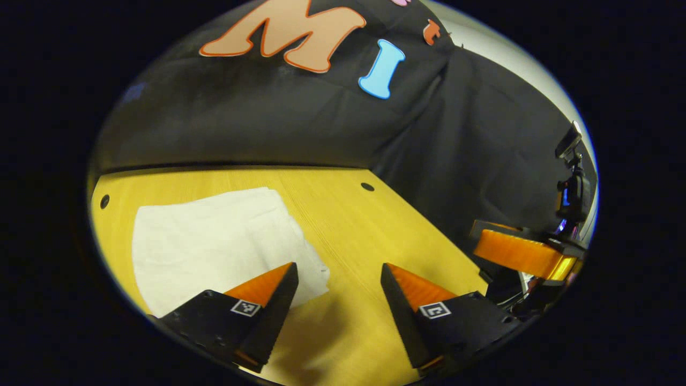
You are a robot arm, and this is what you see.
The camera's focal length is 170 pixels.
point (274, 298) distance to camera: 0.080 m
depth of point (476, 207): 0.552 m
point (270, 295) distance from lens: 0.081 m
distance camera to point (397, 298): 0.089 m
